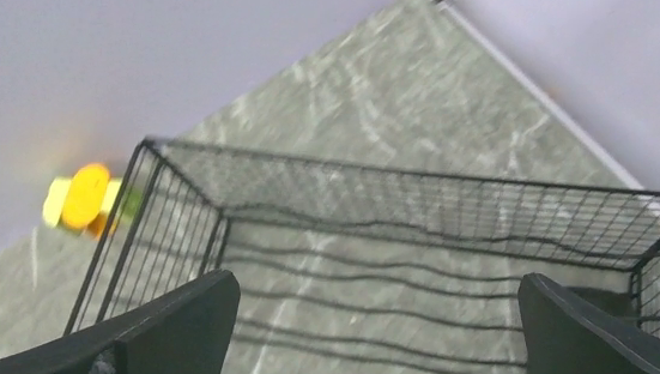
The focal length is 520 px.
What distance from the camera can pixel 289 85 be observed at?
1.873 feet

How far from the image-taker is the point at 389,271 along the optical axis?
0.455 meters

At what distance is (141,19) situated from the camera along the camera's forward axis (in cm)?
46.1

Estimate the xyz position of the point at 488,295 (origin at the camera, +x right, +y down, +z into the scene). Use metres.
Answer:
(0.135, 0.092, 0.425)

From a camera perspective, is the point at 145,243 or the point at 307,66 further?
the point at 307,66

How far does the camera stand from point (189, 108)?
1.833ft

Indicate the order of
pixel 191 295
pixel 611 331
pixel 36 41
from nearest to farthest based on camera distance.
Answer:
pixel 611 331
pixel 191 295
pixel 36 41

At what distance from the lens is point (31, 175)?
52.0 centimetres

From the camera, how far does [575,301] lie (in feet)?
0.352

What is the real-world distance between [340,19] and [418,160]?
7.36 inches

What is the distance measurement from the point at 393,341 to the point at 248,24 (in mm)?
325

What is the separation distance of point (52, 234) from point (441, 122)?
15.89 inches

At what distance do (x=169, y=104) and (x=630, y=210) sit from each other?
1.472 ft

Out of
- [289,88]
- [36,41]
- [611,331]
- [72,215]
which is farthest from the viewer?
[289,88]

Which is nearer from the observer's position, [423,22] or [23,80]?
[23,80]

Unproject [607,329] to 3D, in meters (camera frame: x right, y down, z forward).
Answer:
(0.052, 0.026, 0.090)

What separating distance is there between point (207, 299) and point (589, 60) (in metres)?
0.434

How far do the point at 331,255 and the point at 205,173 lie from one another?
162 mm

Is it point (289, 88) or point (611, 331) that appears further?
point (289, 88)

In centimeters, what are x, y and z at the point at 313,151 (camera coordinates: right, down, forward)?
(-1.5, -3.5, 52.7)

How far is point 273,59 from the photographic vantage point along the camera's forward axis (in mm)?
567

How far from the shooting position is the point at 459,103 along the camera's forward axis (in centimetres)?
51.6

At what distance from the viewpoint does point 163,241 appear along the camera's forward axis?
1.705ft
